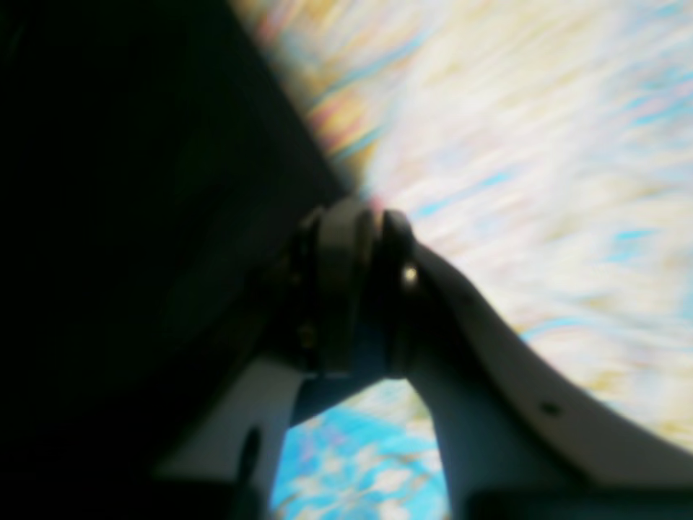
If you measured from the camera, how much farther would the spot at column 157, row 71 be than the spot at column 496, row 371? Round it.
Answer:
13 cm
Say the depth of the spot at column 499, row 152. Round it.
Answer:
21 cm
Checking: how far is the spot at column 248, row 122 from my camera right now? Round it.
Answer:
19 cm
What distance is there between the spot at column 248, row 122 and the spot at column 459, row 96? Round it.
Answer:
11 cm
the depth at the spot at column 459, row 96? Round it.
Answer:
21 cm
